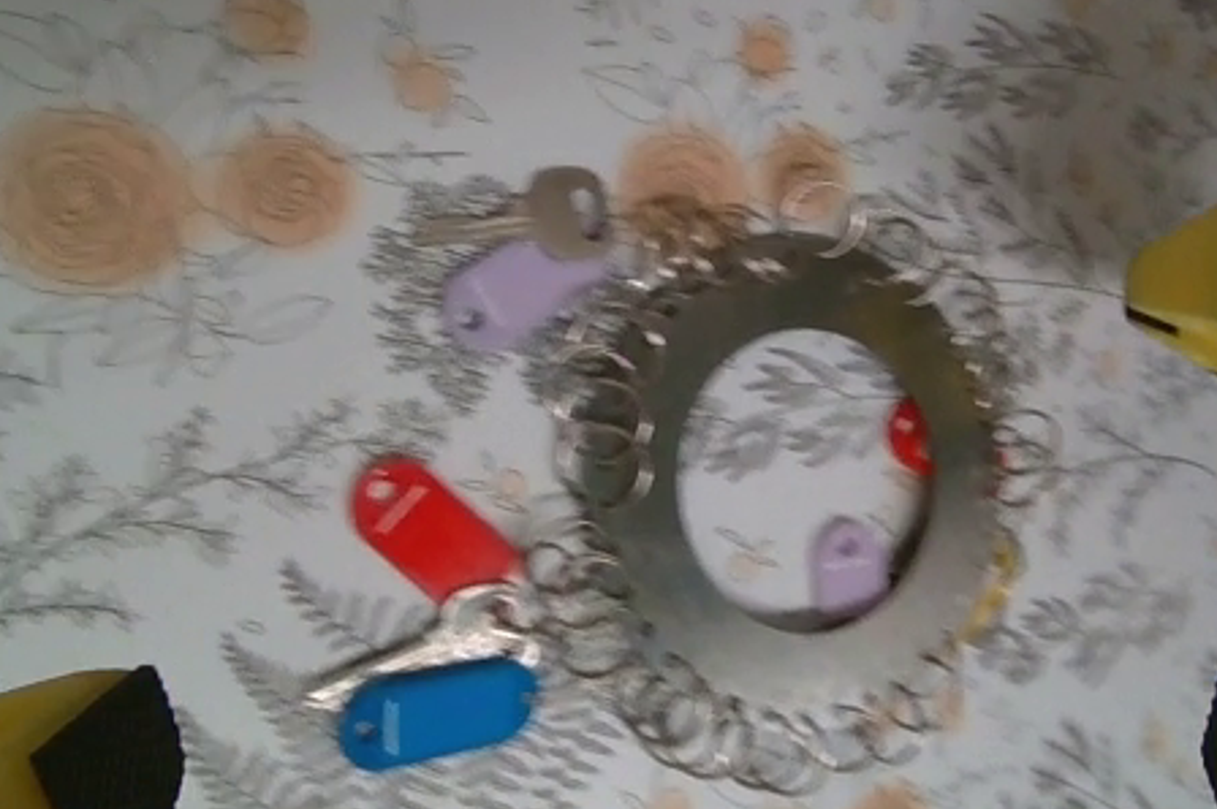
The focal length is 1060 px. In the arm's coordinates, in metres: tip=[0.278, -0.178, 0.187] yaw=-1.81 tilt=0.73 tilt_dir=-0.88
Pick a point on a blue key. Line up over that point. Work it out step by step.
Blue key: pixel (408, 718)
Where the gripper would land: (333, 551)
Offset right in the image ≈ 0.017 m
Offset up in the image ≈ -0.039 m
Image right, in the arm's axes = (cos(yaw), sin(yaw)) = (cos(-1.81), sin(-1.81)) = (-0.237, -0.972)
Image up, in the arm's axes = (-sin(yaw), cos(yaw)) = (0.972, -0.237)
Move = offset right · image right + offset up · image up = 0.017 · (-0.237, -0.972) + (-0.039) · (0.972, -0.237) = (-0.042, -0.007) m
New position = tip + move = (0.278, -0.178) + (-0.042, -0.007) = (0.236, -0.185) m
Length of the move = √((-0.042)² + (-0.007)²) = 0.043 m
Already lined up (within 0.02 m)? 0.043 ≥ 0.02, so no
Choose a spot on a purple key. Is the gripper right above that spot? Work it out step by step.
Purple key: pixel (506, 294)
Where the gripper would land: (333, 551)
Offset right in the image ≈ 0.040 m
Offset up in the image ≈ 0.062 m
Image right, in the arm's axes = (cos(yaw), sin(yaw)) = (cos(-1.81), sin(-1.81)) = (-0.237, -0.972)
Image up, in the arm's axes = (-sin(yaw), cos(yaw)) = (0.972, -0.237)
Move = offset right · image right + offset up · image up = 0.040 · (-0.237, -0.972) + 0.062 · (0.972, -0.237) = (0.051, -0.054) m
New position = tip + move = (0.278, -0.178) + (0.051, -0.054) = (0.329, -0.232) m
Length of the move = √(0.051² + (-0.054)²) = 0.074 m
Lined up (within 0.02 m)? 0.074 ≥ 0.02, so no
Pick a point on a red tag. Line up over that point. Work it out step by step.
Red tag: pixel (408, 514)
Where the gripper would land: (333, 551)
Offset right in the image ≈ 0.017 m
Offset up in the image ≈ 0.008 m
Image right, in the arm's axes = (cos(yaw), sin(yaw)) = (cos(-1.81), sin(-1.81)) = (-0.237, -0.972)
Image up, in the arm's axes = (-sin(yaw), cos(yaw)) = (0.972, -0.237)
Move = offset right · image right + offset up · image up = 0.017 · (-0.237, -0.972) + 0.008 · (0.972, -0.237) = (0.004, -0.018) m
New position = tip + move = (0.278, -0.178) + (0.004, -0.018) = (0.282, -0.196) m
Length of the move = √(0.004² + (-0.018)²) = 0.018 m
Already lined up (within 0.02 m)? 0.018 < 0.02, so yes
